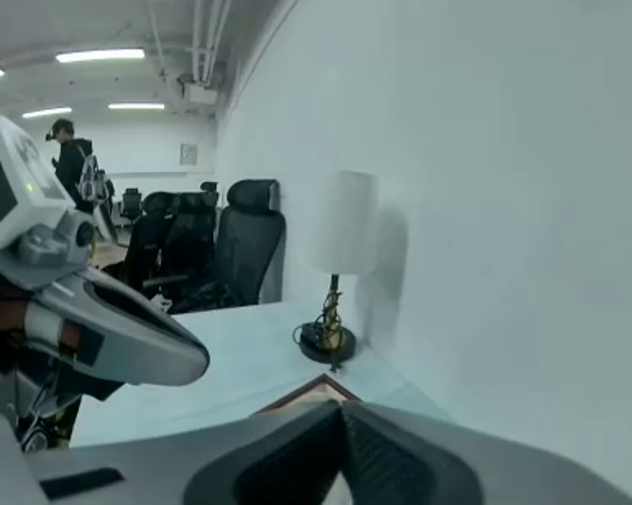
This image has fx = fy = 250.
**Which one is more in the foreground, the spot at pixel (293, 312) or the spot at pixel (240, 92)? Answer in a sentence.**
Of the spot at pixel (293, 312) and the spot at pixel (240, 92), the lower depth value goes to the spot at pixel (293, 312).

**distance camera the spot at pixel (368, 269)
A rough figure will do. Answer in a sentence.**
Along the camera's viewing axis, the spot at pixel (368, 269) is 0.43 metres out.

**how far away is the spot at pixel (368, 269) from the spot at pixel (119, 327)
A rough figure will do. Answer in a sentence.**
Measured point to point, the spot at pixel (119, 327) and the spot at pixel (368, 269) are 0.38 metres apart.

**Along the viewing direction, how far away is the spot at pixel (567, 351)? A rough figure will do. Answer in a sentence.**
From the viewpoint of this photo, the spot at pixel (567, 351) is 0.19 metres away.

**Verify: the spot at pixel (119, 327) has smaller depth from the camera than the spot at pixel (192, 90). Write 1 for yes and 0 for no.**
1

**From where this photo was taken, how far away is the spot at pixel (258, 261)? A rough figure will do. Answer in a sentence.**
The distance from the camera to the spot at pixel (258, 261) comes out to 1.11 metres.

**Distance of the spot at pixel (293, 312) relative to the spot at pixel (567, 351)? A rough figure will do. Answer in a sentence.**
The spot at pixel (567, 351) and the spot at pixel (293, 312) are 0.62 metres apart.

**Give an estimate of the distance between the spot at pixel (258, 261) and the spot at pixel (240, 92). A rough figure will do. Answer in a sentence.**
Measured in 3D, the distance from the spot at pixel (258, 261) to the spot at pixel (240, 92) is 2.17 metres.

